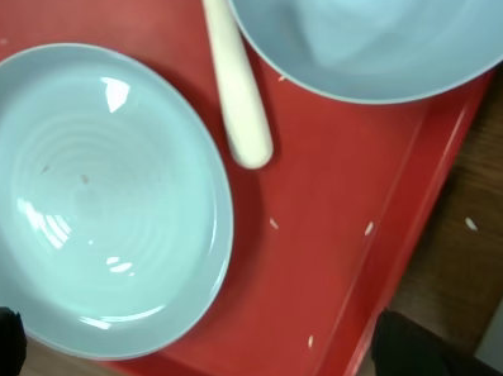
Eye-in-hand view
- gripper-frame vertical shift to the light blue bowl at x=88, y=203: 5 cm down
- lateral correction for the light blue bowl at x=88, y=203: left
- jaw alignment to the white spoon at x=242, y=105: 2 cm to the right, then 2 cm up
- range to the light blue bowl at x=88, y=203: 25 cm
